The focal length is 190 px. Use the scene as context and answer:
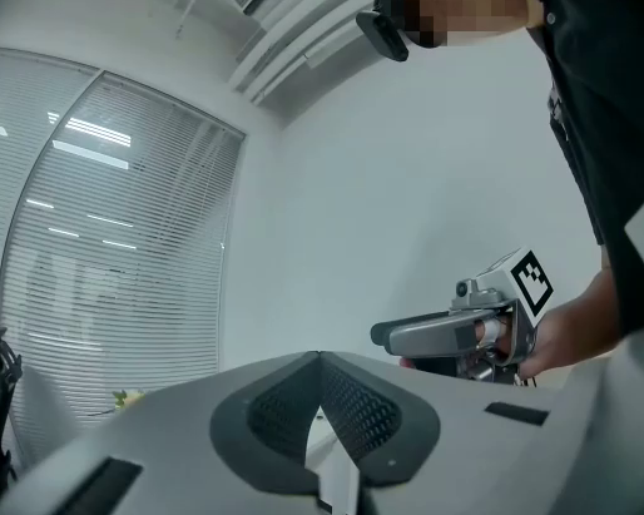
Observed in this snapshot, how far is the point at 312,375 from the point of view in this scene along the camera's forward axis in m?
0.09

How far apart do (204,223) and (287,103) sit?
1695 mm

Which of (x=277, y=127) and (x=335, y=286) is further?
(x=277, y=127)

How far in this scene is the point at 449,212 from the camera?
62.4 cm

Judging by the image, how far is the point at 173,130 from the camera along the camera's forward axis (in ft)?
2.89

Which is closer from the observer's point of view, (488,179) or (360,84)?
(488,179)

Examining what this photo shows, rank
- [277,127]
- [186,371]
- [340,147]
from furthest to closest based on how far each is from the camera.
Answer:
[277,127]
[340,147]
[186,371]

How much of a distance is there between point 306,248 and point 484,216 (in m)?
0.83

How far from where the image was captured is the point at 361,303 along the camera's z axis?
766 mm

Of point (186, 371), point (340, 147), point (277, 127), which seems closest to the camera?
point (186, 371)

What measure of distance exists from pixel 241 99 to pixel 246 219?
116.3 cm

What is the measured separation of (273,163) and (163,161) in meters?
0.83

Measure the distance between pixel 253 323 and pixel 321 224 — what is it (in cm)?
70.8

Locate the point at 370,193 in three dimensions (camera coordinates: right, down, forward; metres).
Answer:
(0.229, -0.305, 0.857)

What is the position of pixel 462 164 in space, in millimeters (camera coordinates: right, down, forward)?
(569, -378, 612)

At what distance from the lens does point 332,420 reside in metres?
0.09

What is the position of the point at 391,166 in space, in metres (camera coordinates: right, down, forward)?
(0.330, -0.437, 0.817)

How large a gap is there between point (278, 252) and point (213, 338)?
629mm

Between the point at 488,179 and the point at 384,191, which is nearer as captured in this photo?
the point at 488,179

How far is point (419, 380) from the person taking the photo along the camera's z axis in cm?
6.4

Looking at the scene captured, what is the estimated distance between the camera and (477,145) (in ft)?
1.90

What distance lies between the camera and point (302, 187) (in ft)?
3.85

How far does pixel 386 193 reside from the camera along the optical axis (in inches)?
31.67
